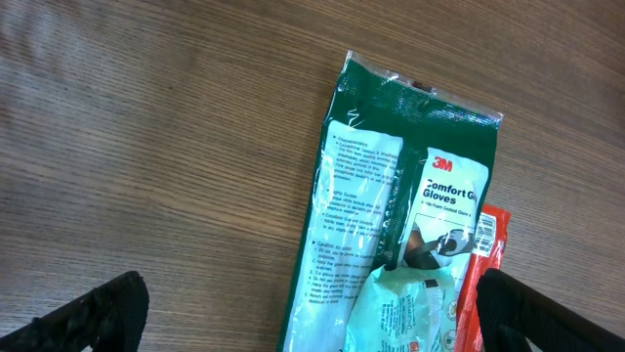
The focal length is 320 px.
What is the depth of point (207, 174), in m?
0.19
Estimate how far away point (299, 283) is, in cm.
19.4
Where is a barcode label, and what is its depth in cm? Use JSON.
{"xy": [486, 223], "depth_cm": 23.8}
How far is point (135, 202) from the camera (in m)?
0.18
